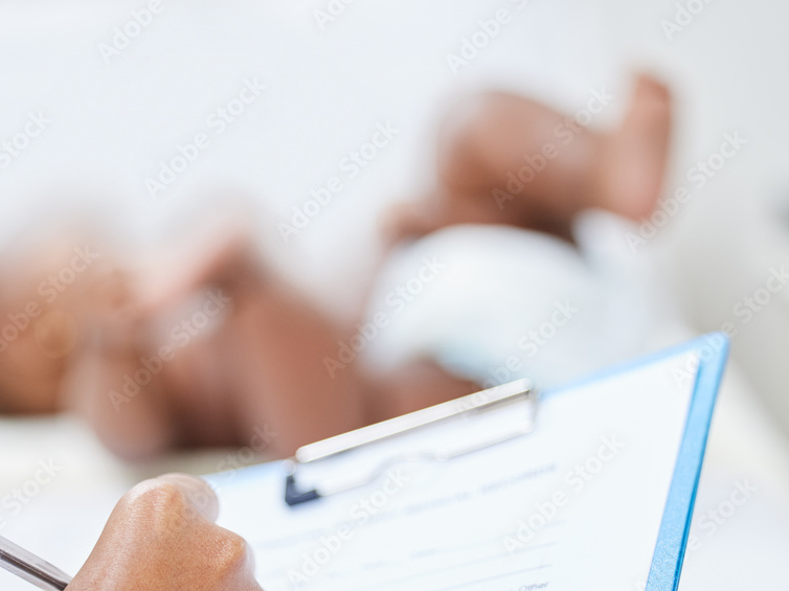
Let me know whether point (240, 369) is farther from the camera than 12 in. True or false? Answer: True.
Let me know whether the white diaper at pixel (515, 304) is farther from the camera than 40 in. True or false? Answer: False.
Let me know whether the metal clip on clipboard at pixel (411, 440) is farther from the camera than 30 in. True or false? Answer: False.
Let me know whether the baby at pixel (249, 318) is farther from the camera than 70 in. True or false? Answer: False.
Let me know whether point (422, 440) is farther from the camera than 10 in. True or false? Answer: True.
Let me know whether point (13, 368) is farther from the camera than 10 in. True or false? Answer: True.
